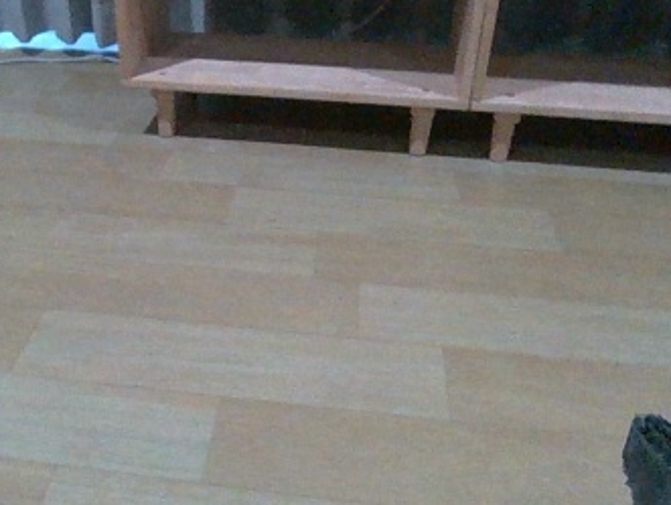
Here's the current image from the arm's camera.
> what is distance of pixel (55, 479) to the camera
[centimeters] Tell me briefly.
From the viewpoint of this photo, pixel (55, 479) is 75.1 cm away.
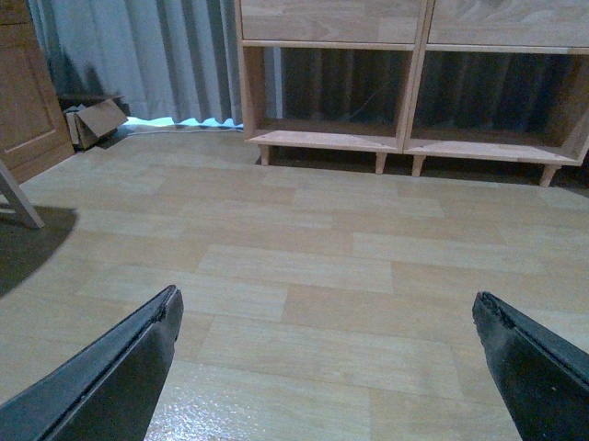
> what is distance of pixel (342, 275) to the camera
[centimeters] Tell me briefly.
From the viewpoint of this photo, pixel (342, 275) is 90.9 cm away.
